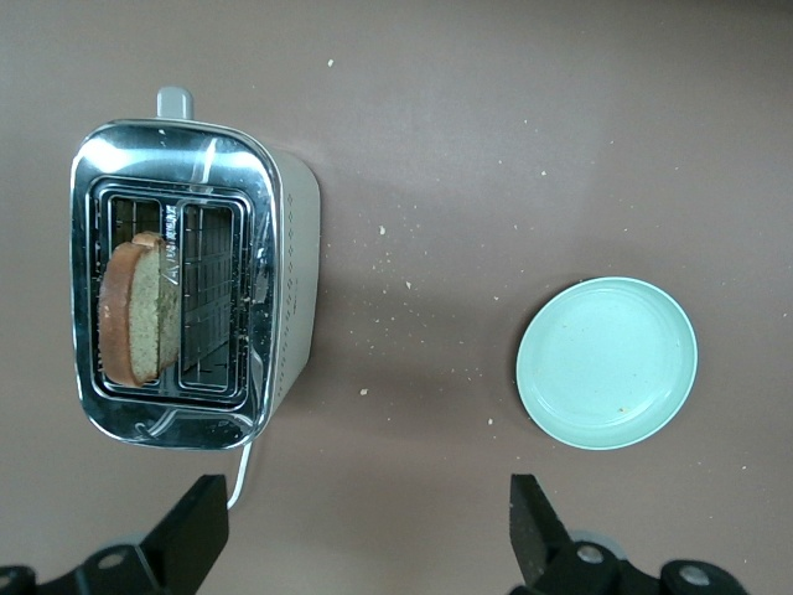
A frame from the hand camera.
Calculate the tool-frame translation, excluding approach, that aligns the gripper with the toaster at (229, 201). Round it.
Left: 0.11 metres, up: 0.12 metres.
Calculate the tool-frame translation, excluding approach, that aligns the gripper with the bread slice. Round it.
Left: 0.16 metres, up: 0.05 metres.
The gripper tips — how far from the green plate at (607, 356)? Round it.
Approximately 0.45 metres.
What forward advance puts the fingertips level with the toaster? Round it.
Approximately 0.18 metres.
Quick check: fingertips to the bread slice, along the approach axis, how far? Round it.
Approximately 0.16 metres.
